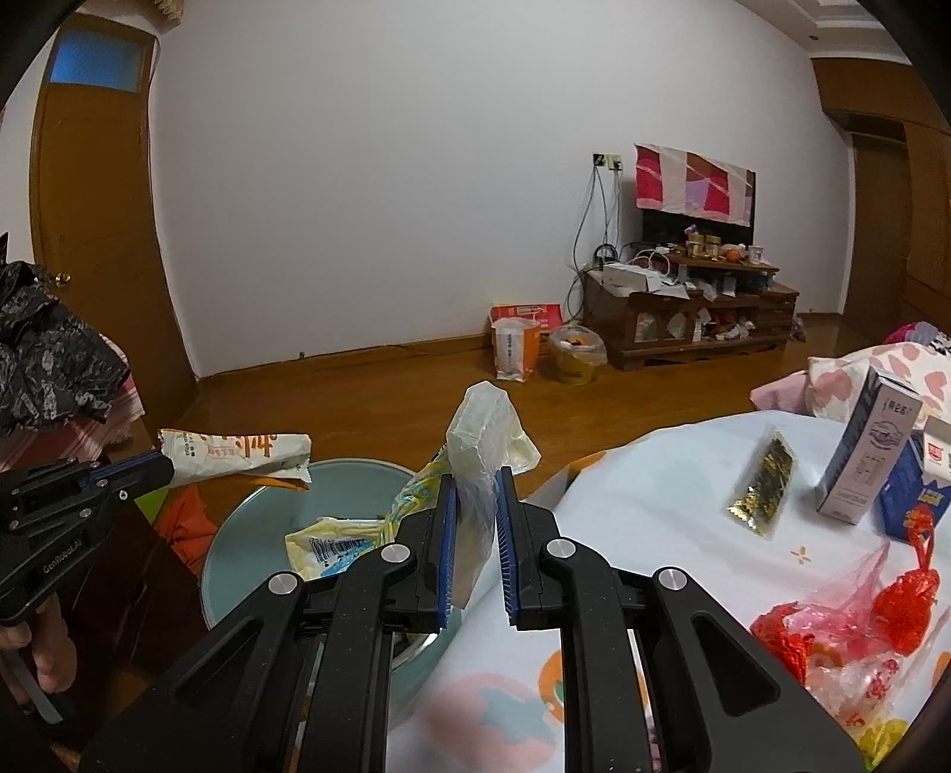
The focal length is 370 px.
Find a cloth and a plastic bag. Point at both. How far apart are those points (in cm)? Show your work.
Cloth: at (675, 181), depth: about 151.1 cm
Plastic bag: at (516, 336), depth: about 159.4 cm
Difference across the image: about 126.7 cm
Depth difference = 159.4 - 151.1 = 8.3 cm
Distance = sqrt(difference across the image^2 + depth difference^2) = sqrt(126.7^2 + 8.3^2) = 127.0 cm
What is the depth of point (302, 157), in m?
1.418
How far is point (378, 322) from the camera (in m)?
1.916
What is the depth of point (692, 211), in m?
1.598
